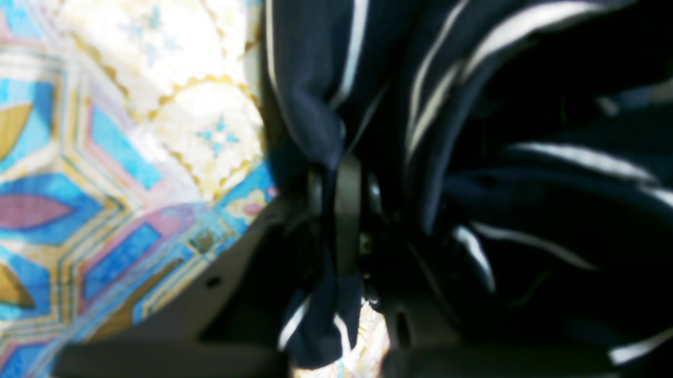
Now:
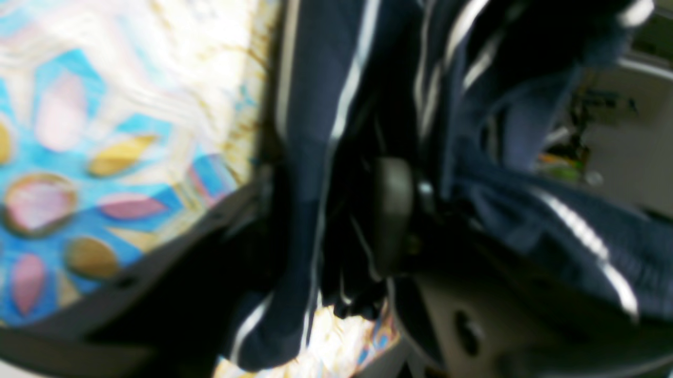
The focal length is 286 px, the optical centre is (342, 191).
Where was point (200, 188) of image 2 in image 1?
[123, 179]
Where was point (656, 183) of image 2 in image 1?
out of view
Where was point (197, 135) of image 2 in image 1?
[101, 102]
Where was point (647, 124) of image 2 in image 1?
out of view
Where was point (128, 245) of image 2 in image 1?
[23, 263]
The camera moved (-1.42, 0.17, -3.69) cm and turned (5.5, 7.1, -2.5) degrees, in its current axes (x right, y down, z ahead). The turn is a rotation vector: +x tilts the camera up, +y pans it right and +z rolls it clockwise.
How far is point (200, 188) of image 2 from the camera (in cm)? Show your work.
Same point in image 1: (123, 179)
Lens distortion: small
Corrected for the turn = (123, 179) rotated by (-5.5, -7.1, 2.5) degrees = (61, 195)
Parallax in x = 61 - 200 = -139 px
Pixels from centre = 61 - 342 = -281 px
Depth = (focal length * move right - pixels from centre * move ahead) / parallax = (286 * (-1.42) - (-281) * (-3.69)) / (-139) = (-406.12 - 1036.89) / (-139) = -1443.01 / (-139) = 10.4 cm
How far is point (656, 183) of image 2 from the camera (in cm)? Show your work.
Same point in image 1: out of view, so can't triangulate
Estimated depth ≈ 172.0 cm
